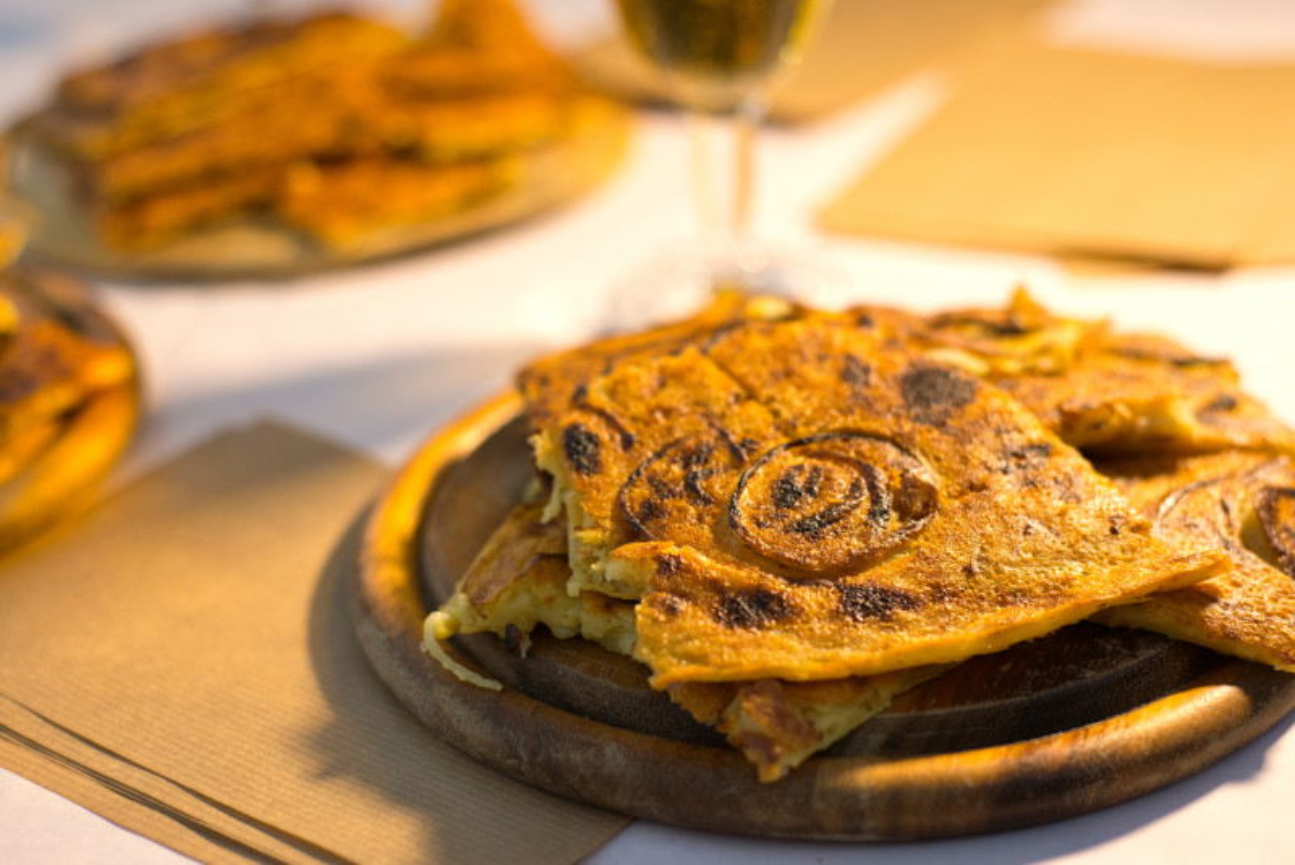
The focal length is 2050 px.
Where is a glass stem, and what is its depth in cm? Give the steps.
Position in the image: (726, 187)
Edge pixels: (724, 112), (726, 285)
Span in pixels = √((726 - 724)² + (285 - 112)²) = 173 px
Physical span ≈ 5.3 cm
Distance from the camera = focal length × physical span / span in pixels = 2050 × 5.3 / 173 = 62.8 cm
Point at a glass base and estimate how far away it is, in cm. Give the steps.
Position in the image: (711, 276)
Edge pixels: (611, 295), (840, 272)
Span in pixels = √((840 - 611)² + (295 - 272)²) = 230 px
Physical span ≈ 6.7 cm
Distance from the camera = focal length × physical span / span in pixels = 2050 × 6.7 / 230 = 59.7 cm
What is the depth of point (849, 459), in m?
0.428
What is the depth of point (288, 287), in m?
0.618
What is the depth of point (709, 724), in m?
0.401
